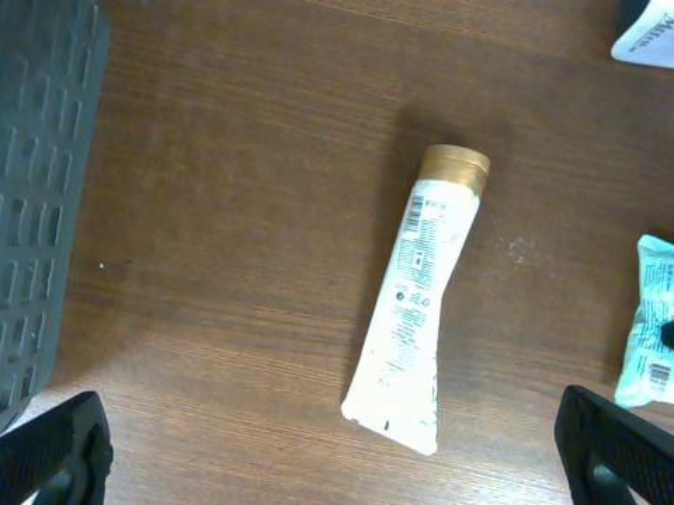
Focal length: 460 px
The distance between the lens and the spot at (455, 278) is 35.9 cm.
Measured from the camera, the spot at (195, 446) is 35.2 cm away.
The segment joining the spot at (195, 446) and the spot at (455, 278) has a length of 24.2 cm.
Relative to the camera, the spot at (264, 45) sits at a depth of 35.8 cm.
Measured in 3D, the distance from the spot at (235, 105) to the spot at (245, 389) is 22.1 cm.
The estimated depth of the spot at (47, 212) from the camera is 29.6 cm.
